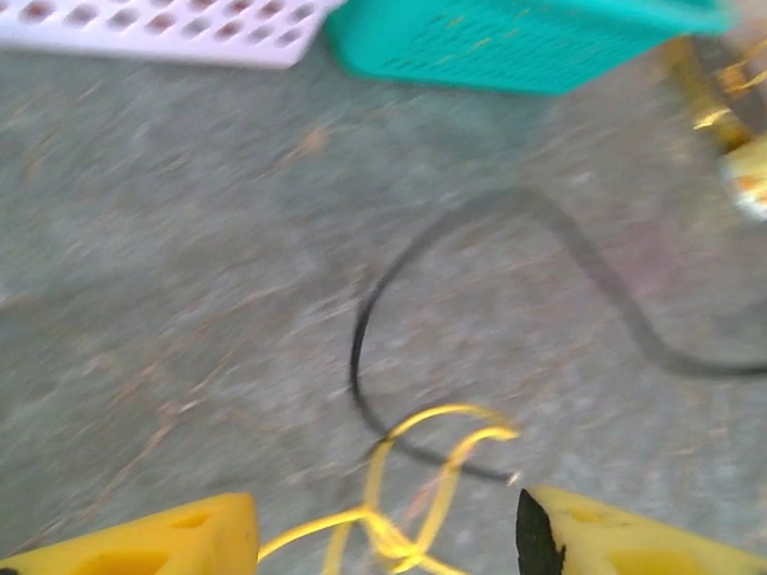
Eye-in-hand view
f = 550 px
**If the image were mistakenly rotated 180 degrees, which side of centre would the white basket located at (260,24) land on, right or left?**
right

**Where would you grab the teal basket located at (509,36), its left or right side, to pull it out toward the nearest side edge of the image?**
right

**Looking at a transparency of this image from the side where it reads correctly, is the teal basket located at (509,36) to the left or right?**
right

